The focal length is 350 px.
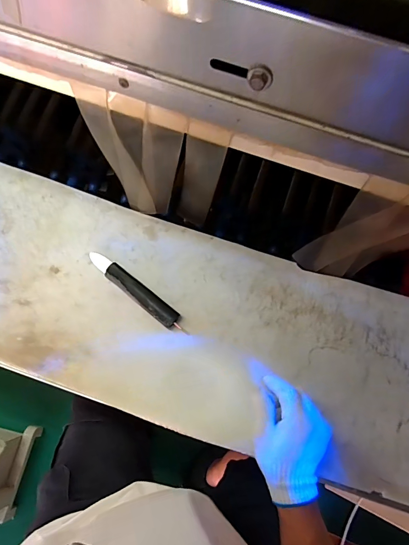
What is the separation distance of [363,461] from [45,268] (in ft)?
1.792

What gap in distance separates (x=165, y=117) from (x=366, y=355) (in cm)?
42.8

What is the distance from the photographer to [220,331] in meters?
0.519

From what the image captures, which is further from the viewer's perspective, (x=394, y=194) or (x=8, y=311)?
(x=8, y=311)

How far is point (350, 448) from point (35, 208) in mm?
605

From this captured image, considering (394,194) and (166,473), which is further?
(166,473)

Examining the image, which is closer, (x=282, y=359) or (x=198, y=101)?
(x=198, y=101)

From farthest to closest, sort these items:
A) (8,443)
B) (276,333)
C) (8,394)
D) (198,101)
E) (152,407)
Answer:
(8,394), (8,443), (276,333), (152,407), (198,101)

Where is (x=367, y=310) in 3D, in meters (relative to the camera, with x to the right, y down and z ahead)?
(0.251, 0.064, 0.549)

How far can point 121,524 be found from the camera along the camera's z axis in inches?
11.30

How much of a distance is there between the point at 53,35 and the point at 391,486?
0.657 meters

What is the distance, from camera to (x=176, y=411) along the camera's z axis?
48.1 centimetres

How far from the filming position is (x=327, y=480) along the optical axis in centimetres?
44.0

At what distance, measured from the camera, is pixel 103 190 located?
2.128 ft

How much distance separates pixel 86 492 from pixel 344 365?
1.471 ft

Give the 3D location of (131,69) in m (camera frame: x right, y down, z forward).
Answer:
(-0.071, -0.187, 0.362)

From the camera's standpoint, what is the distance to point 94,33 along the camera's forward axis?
355 millimetres

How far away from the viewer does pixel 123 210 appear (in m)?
0.582

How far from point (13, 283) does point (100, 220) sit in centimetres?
16.8

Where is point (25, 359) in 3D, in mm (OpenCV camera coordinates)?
(-263, 130, 485)

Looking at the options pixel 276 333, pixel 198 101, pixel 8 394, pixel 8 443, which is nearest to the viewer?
pixel 198 101

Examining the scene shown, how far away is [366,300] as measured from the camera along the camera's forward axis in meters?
0.554

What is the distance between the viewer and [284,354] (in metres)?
0.515
